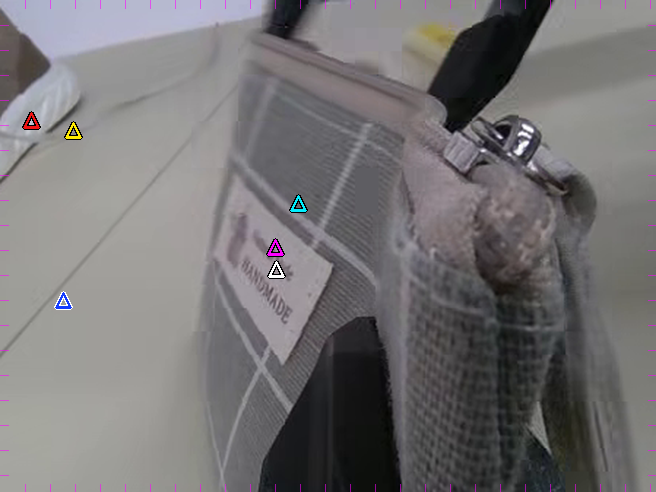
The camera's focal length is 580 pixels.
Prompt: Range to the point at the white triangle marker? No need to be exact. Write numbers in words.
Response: Fourteen centimetres.

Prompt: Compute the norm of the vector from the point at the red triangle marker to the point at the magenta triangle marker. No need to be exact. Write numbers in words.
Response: Forty-four centimetres.

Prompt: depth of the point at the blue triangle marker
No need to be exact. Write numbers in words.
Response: Thirty centimetres.

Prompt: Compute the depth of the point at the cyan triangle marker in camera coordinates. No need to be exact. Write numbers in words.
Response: Fourteen centimetres.

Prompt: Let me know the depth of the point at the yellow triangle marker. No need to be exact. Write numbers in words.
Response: Fifty-one centimetres.

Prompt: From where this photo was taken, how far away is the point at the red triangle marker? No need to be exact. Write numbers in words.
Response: Fifty centimetres.

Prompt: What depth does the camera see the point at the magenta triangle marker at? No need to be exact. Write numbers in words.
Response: Fourteen centimetres.

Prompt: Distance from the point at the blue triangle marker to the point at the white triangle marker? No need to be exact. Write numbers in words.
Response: Twenty centimetres.

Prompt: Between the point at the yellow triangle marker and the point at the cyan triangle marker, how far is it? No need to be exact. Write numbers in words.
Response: Forty-four centimetres.

